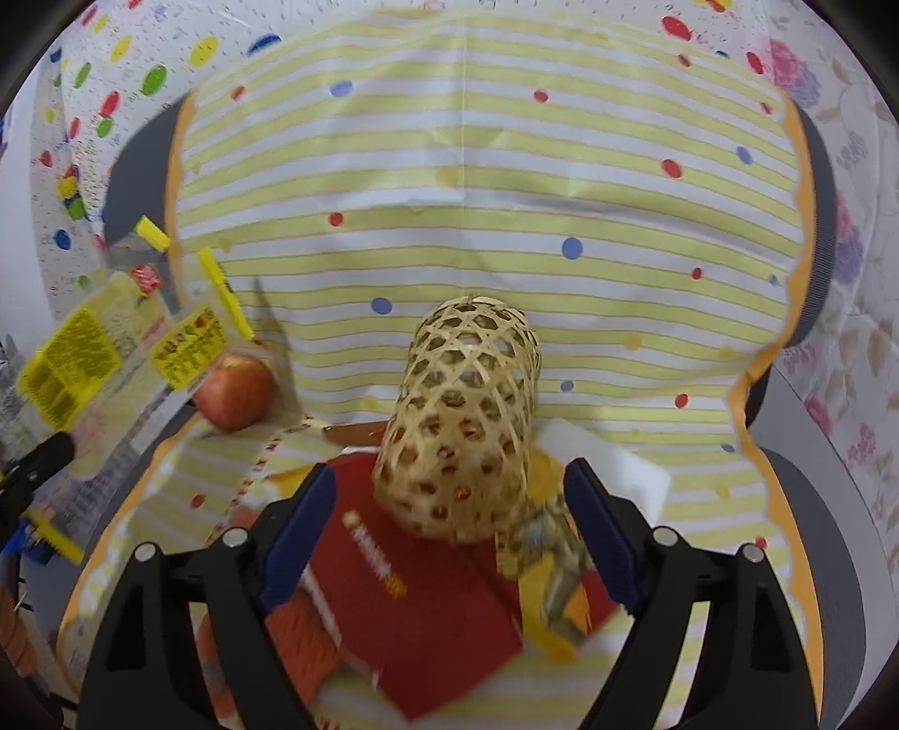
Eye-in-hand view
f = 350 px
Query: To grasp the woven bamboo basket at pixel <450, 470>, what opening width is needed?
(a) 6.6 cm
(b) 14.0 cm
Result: a
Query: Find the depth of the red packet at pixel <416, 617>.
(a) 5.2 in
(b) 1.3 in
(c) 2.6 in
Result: a
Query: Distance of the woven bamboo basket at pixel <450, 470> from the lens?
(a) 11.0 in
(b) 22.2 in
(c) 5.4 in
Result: c
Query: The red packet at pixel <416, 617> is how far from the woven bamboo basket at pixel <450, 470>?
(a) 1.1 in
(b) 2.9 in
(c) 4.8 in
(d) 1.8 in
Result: b
